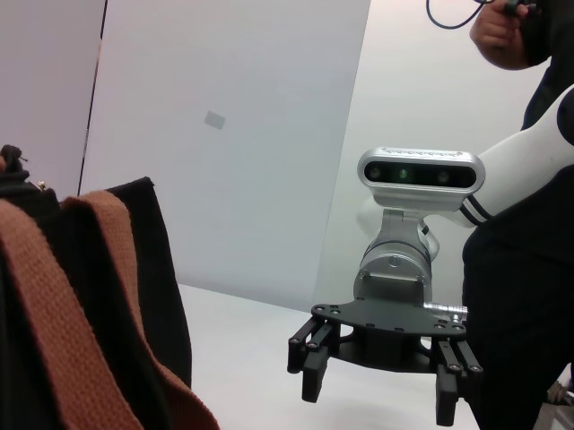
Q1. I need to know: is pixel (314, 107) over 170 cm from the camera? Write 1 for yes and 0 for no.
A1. 0

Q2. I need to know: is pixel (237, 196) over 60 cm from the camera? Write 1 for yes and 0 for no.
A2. 1

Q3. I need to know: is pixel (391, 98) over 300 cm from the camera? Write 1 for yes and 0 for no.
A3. 0

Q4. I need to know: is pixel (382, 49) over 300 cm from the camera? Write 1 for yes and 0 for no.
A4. 0

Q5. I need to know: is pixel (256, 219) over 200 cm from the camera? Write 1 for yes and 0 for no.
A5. 0

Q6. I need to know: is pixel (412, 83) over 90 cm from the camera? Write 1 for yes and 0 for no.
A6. 1

